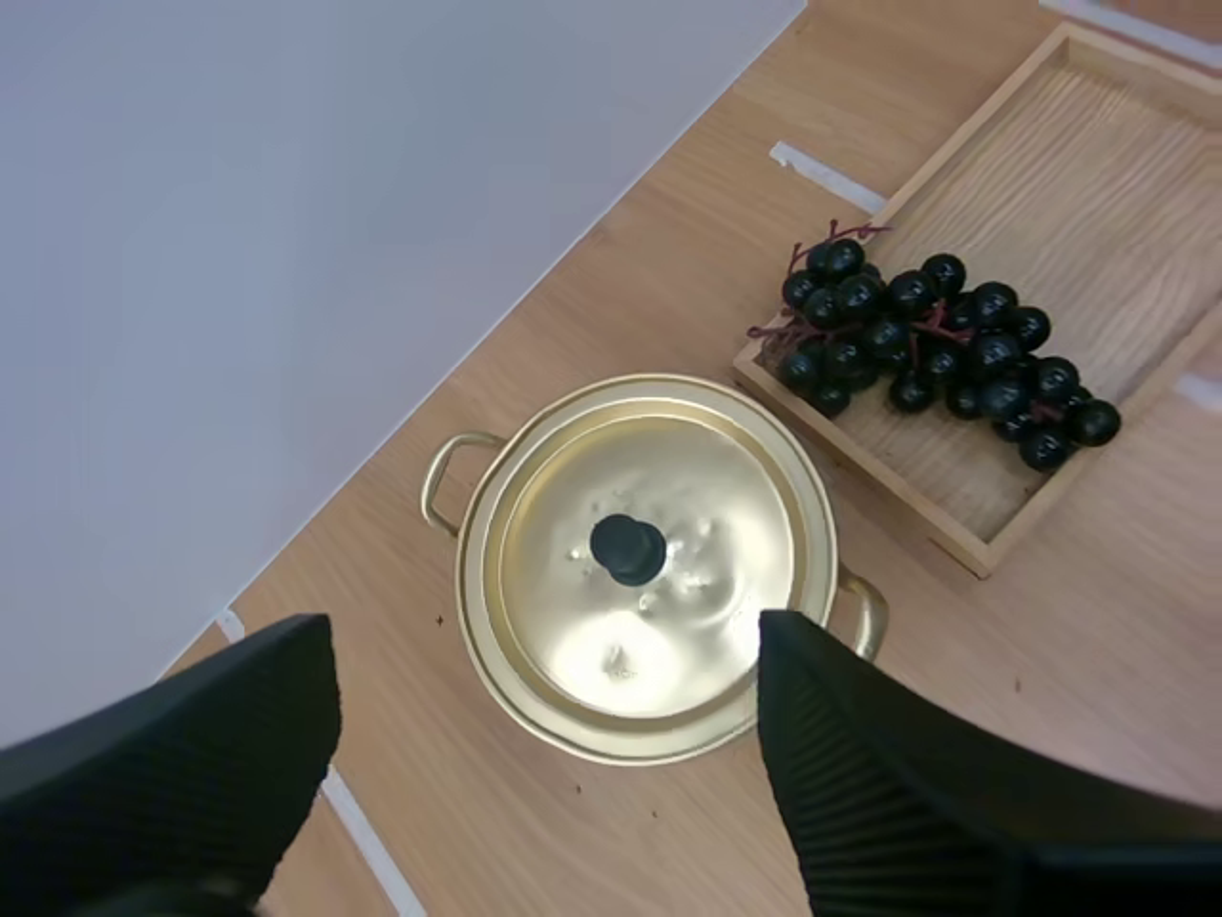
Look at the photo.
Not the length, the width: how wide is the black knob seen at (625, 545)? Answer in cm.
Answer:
3.4 cm
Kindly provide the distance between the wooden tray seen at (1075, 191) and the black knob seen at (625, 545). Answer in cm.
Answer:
30.3 cm
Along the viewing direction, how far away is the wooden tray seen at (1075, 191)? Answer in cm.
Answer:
38.3 cm
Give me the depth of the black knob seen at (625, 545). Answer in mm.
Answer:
298 mm
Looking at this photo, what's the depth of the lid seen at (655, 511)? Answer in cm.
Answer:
32.5 cm
